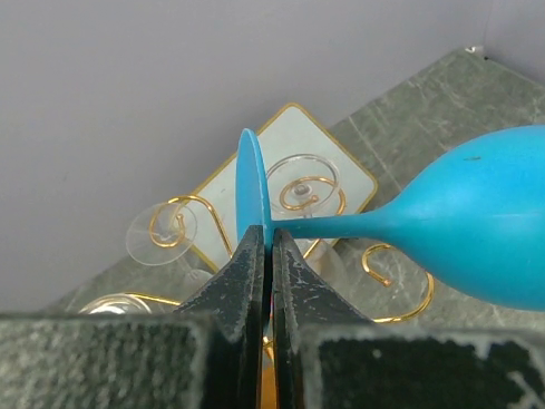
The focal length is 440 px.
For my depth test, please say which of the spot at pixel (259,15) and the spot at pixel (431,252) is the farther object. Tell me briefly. The spot at pixel (259,15), I'd say.
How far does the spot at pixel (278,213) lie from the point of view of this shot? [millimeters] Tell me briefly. Roughly 363 millimeters.
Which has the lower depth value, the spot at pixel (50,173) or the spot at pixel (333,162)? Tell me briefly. Looks like the spot at pixel (50,173).
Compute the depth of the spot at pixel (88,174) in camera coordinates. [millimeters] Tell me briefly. 631 millimeters.
